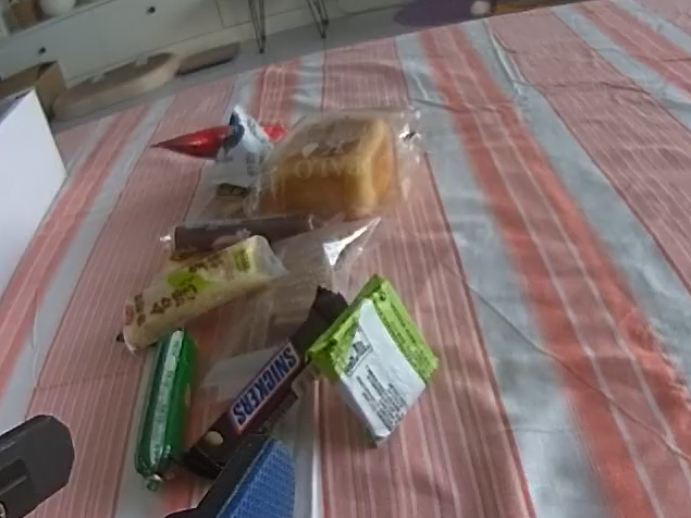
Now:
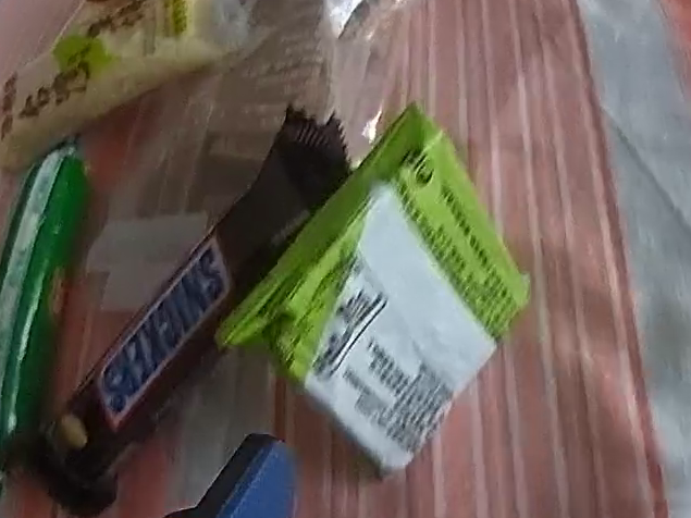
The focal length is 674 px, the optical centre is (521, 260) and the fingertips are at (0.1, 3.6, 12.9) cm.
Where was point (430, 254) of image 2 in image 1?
[388, 333]
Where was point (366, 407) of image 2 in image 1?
[366, 397]
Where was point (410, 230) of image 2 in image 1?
[379, 320]
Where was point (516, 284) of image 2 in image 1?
[431, 357]
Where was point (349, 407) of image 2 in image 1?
[359, 395]
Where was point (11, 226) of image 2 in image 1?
[157, 364]
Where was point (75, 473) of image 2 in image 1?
[213, 459]
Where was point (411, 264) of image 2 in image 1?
[381, 336]
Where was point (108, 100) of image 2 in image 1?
[207, 304]
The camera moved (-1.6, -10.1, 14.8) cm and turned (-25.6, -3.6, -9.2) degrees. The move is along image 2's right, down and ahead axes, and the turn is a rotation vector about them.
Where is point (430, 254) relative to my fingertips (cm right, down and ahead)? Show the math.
Same point in image 1: (388, 333)
Lens distortion: small
Corrected for the turn = (388, 333) rotated by (25.6, 3.6, 9.2) degrees = (440, 4)
Shift in y = 4 − 254 = -250 px
Pixels from centre = 4 − 260 = -256 px
Depth = (focal length × move down − pixels from centre × move ahead) ÷ shift = (674 × (-10.1) − (-256) × 14.8) ÷ (-250) = (-6807.4 − (-3788.8)) ÷ (-250) = -3018.6 ÷ (-250) = 12.1 cm
Right of the camera = (x − centre x) × depth ÷ focal length = (430 − 521) × 12.1 ÷ 674 = -1.6 cm
Down from the camera = (y − centre y) × depth ÷ focal length = (254 − 260) × 12.1 ÷ 674 = -0.1 cm
From the fingertips = (right, down, depth) − fingertips = (-1.6, -0.1, 12.1) − (0.1, 3.6, 12.9) = (-1.7, -3.7, -0.8) cm
Would the fingertips close on that exact spot? no
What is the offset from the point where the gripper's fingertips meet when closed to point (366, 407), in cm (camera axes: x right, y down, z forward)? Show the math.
Same point in image 1: (366, 397)
Lens distortion: small
Corrected for the turn = (366, 397) rotated by (25.6, 3.6, 9.2) degrees = (413, 68)
Shift in y = 68 − 407 = -339 px
Pixels from centre = 68 − 260 = -192 px
Depth = (focal length × move down − pixels from centre × move ahead) ÷ shift = (674 × (-10.1) − (-192) × 14.8) ÷ (-339) = (-6807.4 − (-2841.6)) ÷ (-339) = -3965.8 ÷ (-339) = 11.7 cm
Right of the camera = (x − centre x) × depth ÷ focal length = (366 − 521) × 11.7 ÷ 674 = -2.7 cm
Down from the camera = (y − centre y) × depth ÷ focal length = (407 − 260) × 11.7 ÷ 674 = 2.6 cm
From the fingertips = (right, down, depth) − fingertips = (-2.7, 2.6, 11.7) − (0.1, 3.6, 12.9) = (-2.8, -1.0, -1.2) cm
Would the fingertips close on that exact spot? maybe
